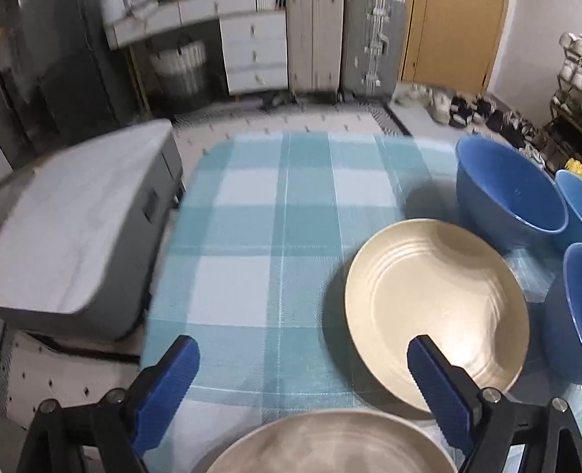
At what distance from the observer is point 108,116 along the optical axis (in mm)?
1322

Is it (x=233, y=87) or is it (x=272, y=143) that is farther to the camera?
(x=233, y=87)

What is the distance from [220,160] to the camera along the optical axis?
15.35 inches

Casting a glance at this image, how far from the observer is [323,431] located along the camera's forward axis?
5.95 inches

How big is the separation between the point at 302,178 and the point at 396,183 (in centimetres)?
12.6

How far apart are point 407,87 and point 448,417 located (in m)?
2.064

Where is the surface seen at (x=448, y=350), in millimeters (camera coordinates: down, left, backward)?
(100, -141, -203)

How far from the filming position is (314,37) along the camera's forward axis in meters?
1.179

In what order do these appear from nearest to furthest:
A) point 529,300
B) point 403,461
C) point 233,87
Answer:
point 403,461 → point 529,300 → point 233,87

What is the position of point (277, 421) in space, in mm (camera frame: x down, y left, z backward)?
(118, 10, -148)

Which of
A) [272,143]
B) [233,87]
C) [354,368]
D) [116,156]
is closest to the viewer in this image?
[354,368]

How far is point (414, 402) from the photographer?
163mm

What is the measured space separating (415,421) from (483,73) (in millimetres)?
2668

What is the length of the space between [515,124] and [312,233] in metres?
1.938

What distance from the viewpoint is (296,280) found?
10.25 inches

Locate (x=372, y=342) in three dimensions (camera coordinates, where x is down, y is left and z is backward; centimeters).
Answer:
(8.6, -6.7, -20.7)

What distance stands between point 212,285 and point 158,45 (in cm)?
192.6

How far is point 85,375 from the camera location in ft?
1.845

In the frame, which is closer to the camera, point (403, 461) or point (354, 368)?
point (403, 461)

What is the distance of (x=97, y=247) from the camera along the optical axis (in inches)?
16.12

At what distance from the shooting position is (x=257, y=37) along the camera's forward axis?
1.170 m

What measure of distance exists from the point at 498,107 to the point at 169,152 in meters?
2.396

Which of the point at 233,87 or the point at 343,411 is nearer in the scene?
the point at 343,411
